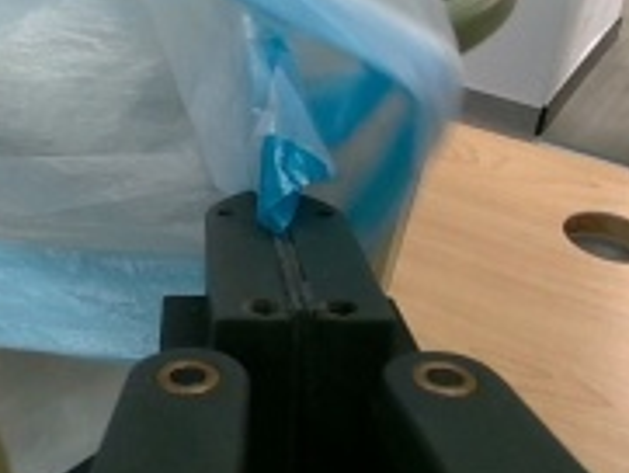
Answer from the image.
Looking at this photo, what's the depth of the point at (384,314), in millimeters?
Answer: 80
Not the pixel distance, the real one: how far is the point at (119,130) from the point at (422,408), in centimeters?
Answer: 10.2
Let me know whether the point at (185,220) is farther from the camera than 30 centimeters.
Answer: No
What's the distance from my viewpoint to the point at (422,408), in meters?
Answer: 0.069
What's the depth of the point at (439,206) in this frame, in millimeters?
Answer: 466
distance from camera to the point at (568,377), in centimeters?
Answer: 35.8
